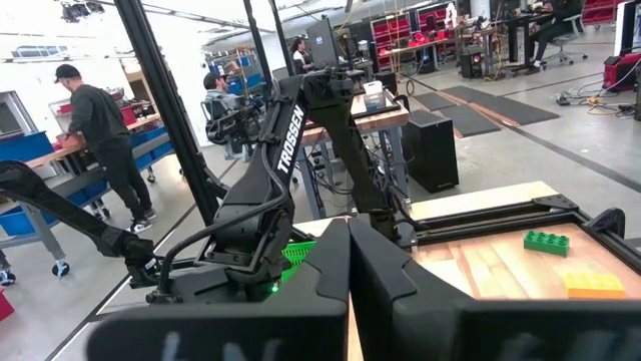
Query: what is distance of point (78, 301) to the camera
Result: 243.2 cm
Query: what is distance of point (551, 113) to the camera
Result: 361.2 cm
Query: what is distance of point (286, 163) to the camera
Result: 36.4 cm
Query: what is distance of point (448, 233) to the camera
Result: 67.7 cm
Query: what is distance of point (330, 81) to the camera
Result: 45.1 cm
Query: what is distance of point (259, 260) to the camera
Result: 29.9 cm
